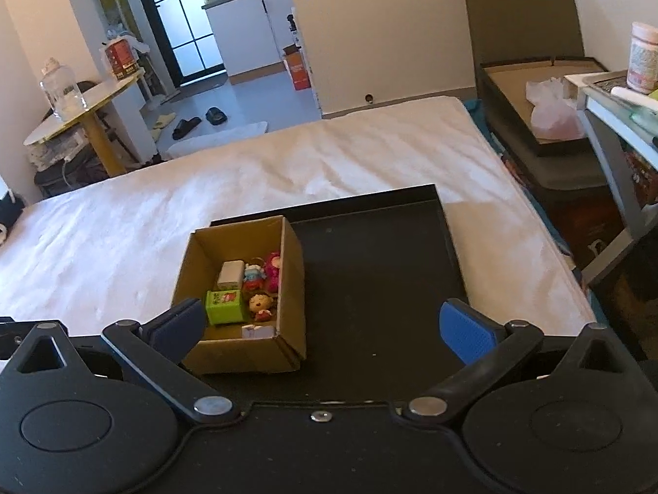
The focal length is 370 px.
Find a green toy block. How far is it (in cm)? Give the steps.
Position in the image: (225, 308)
Opposite edges: (225, 290), (228, 323)
Apparent span = sqrt((228 - 225)^2 + (323 - 290)^2) = 33 px
True span: about 4.7 cm
Distance from the camera = focal length * true span / apparent span = 370 * 4.7 / 33 = 52.7 cm
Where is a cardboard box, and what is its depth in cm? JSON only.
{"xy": [223, 352], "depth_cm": 40.7}
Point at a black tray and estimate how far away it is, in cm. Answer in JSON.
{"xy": [380, 261], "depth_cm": 55.7}
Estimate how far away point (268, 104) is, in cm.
250.8
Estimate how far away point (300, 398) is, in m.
0.416
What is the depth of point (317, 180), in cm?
78.3
